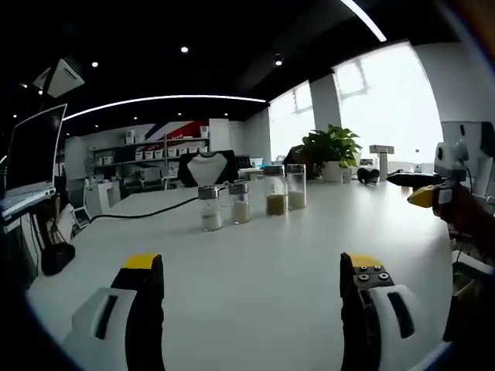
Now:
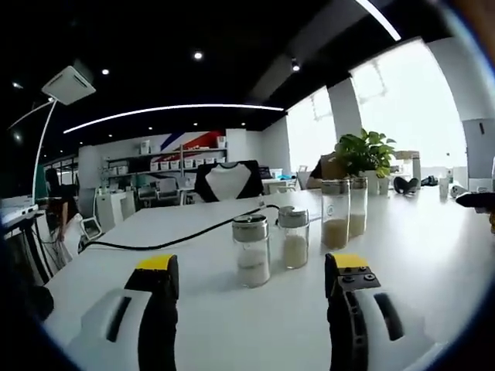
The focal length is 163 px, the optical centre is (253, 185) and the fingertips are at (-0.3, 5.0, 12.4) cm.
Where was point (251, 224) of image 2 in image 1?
[208, 188]
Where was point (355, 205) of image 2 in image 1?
[295, 185]
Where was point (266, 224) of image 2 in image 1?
[218, 189]
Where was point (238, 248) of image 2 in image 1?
[201, 205]
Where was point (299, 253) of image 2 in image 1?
[243, 212]
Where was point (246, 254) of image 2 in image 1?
[206, 209]
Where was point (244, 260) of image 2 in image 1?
[204, 212]
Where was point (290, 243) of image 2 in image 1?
[238, 207]
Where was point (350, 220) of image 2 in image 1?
[289, 196]
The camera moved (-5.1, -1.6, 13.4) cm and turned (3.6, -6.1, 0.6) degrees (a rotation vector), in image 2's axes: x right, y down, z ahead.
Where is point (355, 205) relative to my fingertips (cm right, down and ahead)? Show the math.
Same point in image 1: (295, 185)
Lens distortion: too large to triangulate
Depth by eye ≈ 28.3 cm
Right of the camera ≈ 20.8 cm
Down from the camera ≈ 4.3 cm
From the fingertips = (right, down, depth) − fingertips = (20.8, 4.3, 28.3) − (-0.3, 5.0, 12.4) = (21.1, -0.7, 15.9) cm
Between the fingers? no
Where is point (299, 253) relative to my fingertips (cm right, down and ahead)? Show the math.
Same point in image 1: (243, 212)
Lens distortion: too large to triangulate
Depth by eye ≈ 21.2 cm
Right of the camera ≈ 6.7 cm
Down from the camera ≈ 9.7 cm
From the fingertips = (right, down, depth) − fingertips = (6.7, 9.7, 21.2) − (-0.3, 5.0, 12.4) = (7.0, 4.7, 8.8) cm
Between the fingers? no
